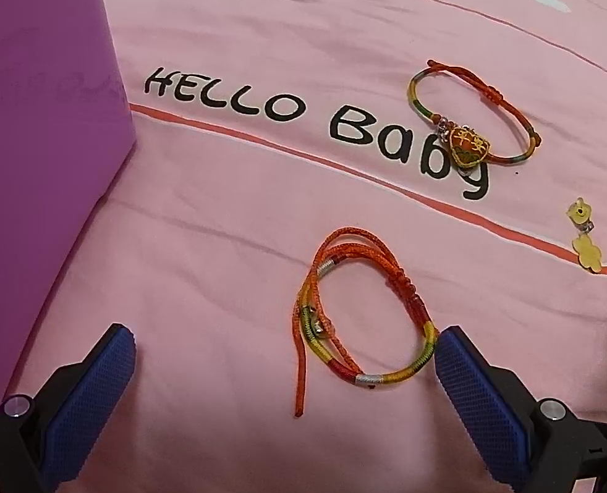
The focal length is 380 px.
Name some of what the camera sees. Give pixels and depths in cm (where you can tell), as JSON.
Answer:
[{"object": "heart charm", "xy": [468, 148], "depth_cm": 16.1}, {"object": "woven cord bracelet", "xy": [363, 310]}, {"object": "bedspread", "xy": [348, 13], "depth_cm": 23.6}]

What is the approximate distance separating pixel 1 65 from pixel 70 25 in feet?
0.11

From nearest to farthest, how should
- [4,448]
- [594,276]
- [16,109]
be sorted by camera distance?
[4,448] → [16,109] → [594,276]

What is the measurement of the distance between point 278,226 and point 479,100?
0.461 feet

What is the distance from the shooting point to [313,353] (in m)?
0.12

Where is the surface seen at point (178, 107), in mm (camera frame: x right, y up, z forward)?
(-66, 74, 184)

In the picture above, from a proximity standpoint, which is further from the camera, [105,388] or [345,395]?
[345,395]

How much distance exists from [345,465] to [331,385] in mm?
28

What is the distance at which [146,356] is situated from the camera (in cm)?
12.1

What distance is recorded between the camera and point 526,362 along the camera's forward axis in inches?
4.79

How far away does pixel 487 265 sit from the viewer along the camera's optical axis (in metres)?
0.14

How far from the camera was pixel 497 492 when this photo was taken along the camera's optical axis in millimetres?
98

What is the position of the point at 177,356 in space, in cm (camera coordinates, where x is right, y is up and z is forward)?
(-4.3, -3.9, 12.2)

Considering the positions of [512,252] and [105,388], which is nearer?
[105,388]

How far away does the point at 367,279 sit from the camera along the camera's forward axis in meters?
0.14

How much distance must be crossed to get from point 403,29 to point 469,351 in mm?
226

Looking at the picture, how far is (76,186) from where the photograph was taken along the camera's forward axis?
130 millimetres

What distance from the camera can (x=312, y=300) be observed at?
13.2 cm
